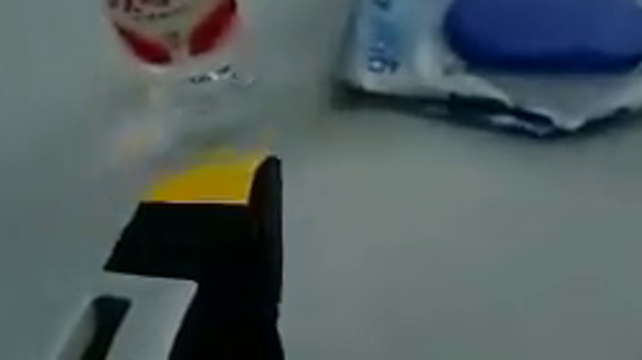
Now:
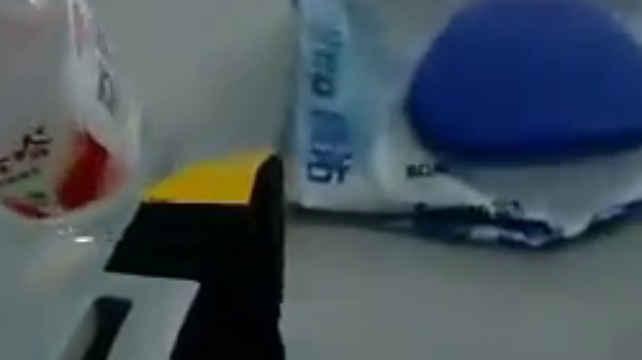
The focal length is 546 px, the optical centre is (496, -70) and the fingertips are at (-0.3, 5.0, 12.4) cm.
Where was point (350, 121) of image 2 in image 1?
[400, 29]
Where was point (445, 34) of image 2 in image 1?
out of view
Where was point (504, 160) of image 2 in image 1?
[518, 68]
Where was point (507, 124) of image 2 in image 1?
[522, 42]
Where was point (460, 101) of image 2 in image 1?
[486, 22]
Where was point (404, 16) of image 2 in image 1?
out of view
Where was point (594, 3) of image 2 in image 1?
out of view
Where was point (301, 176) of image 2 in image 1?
[362, 65]
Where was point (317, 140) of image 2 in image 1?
[375, 39]
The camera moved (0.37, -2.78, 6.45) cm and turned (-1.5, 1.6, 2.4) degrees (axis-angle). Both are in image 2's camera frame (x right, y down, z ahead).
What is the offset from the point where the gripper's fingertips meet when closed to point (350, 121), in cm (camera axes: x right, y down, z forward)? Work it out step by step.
Match in image 1: (400, 29)
Lens distortion: too large to triangulate
Estimated depth: about 18.7 cm
Right of the camera: about -5.4 cm
Down from the camera: about 7.0 cm
From the fingertips = (right, down, depth) - fingertips = (-5.4, 7.0, 18.7) - (-0.3, 5.0, 12.4) = (-5.1, 2.0, 6.3) cm
Between the fingers? no
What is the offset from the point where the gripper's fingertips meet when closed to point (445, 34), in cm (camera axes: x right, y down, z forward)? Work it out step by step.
Match in image 1: out of view, so can't triangulate
Estimated depth: about 22.1 cm
Right of the camera = (x - centre x) * depth / focal length = (445 - 496) * 22.1 / 546 = -2.1 cm
Down from the camera = (y - centre y) * depth / focal length = (34 - (-70)) * 22.1 / 546 = 4.2 cm
From the fingertips = (right, down, depth) - fingertips = (-2.1, 4.2, 22.1) - (-0.3, 5.0, 12.4) = (-1.8, -0.8, 9.7) cm
Between the fingers? no
